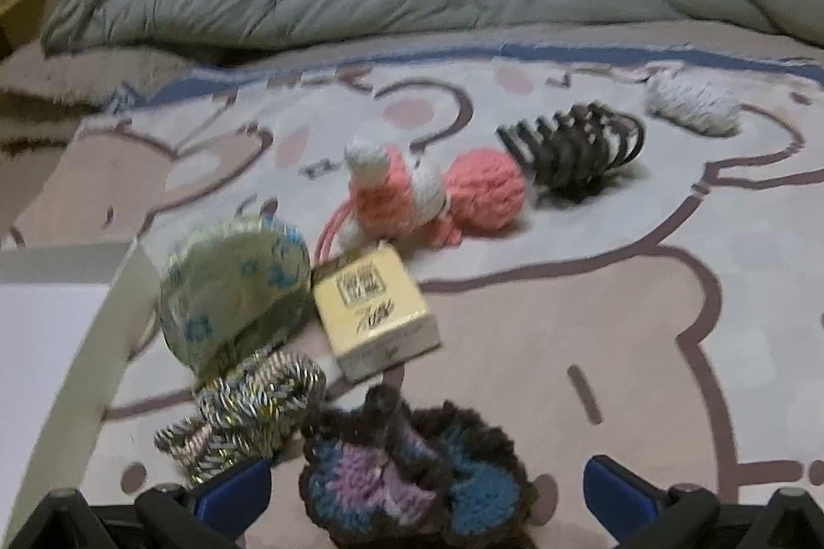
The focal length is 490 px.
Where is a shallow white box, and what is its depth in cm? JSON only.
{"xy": [15, 356], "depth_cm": 30.9}
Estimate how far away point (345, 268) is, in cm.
26.7
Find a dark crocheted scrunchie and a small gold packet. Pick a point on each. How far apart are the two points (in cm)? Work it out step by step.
Dark crocheted scrunchie: pixel (419, 494), depth ~ 16.3 cm
Small gold packet: pixel (379, 321), depth ~ 23.9 cm
Offset across the image ~ 6.7 cm
Depth offset = 23.9 - 16.3 = 7.6 cm
Straight-line distance = sqrt(offset across the image**2 + depth offset**2) = sqrt(6.7**2 + 7.6**2) = 10.1 cm
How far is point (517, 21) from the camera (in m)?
0.519
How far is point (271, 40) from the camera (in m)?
0.564
